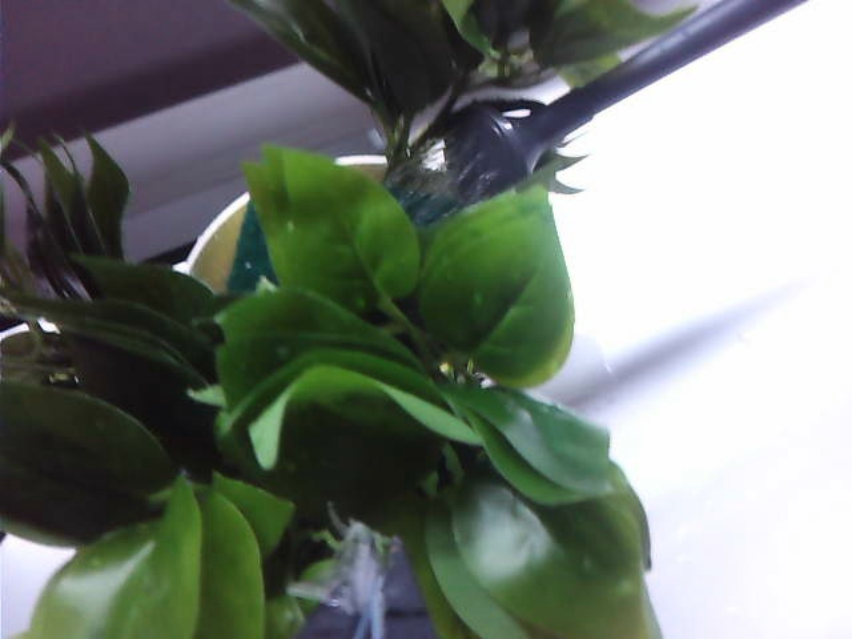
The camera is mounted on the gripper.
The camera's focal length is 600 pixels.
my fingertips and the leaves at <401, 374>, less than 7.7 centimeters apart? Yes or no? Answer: Yes.
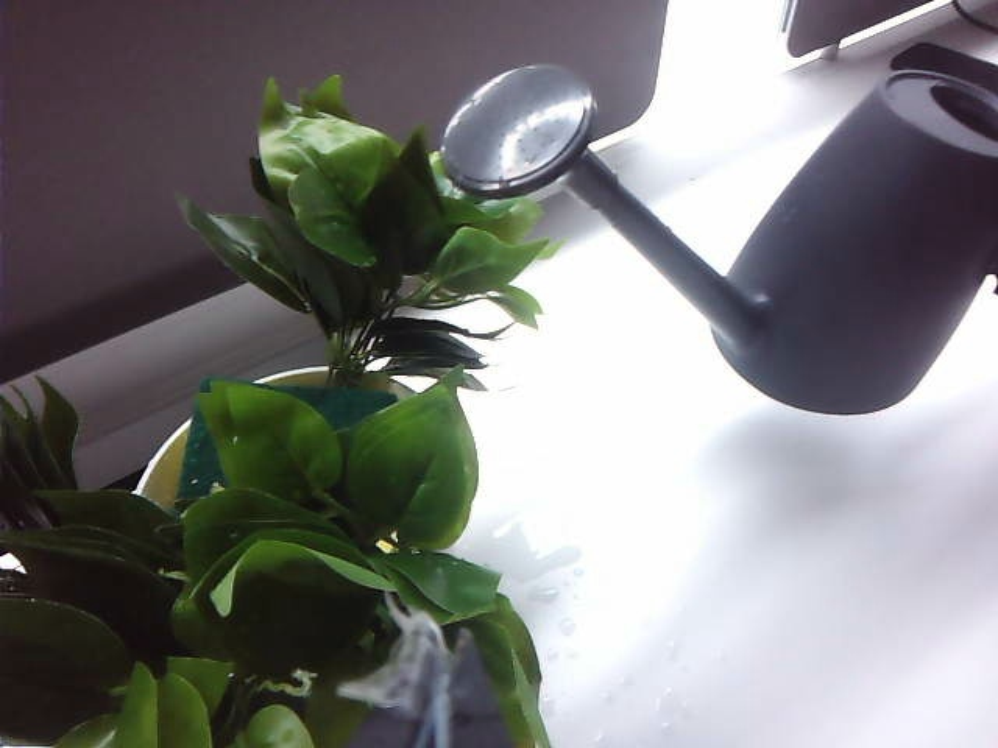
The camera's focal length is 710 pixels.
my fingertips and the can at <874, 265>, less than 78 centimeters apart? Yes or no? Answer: Yes.
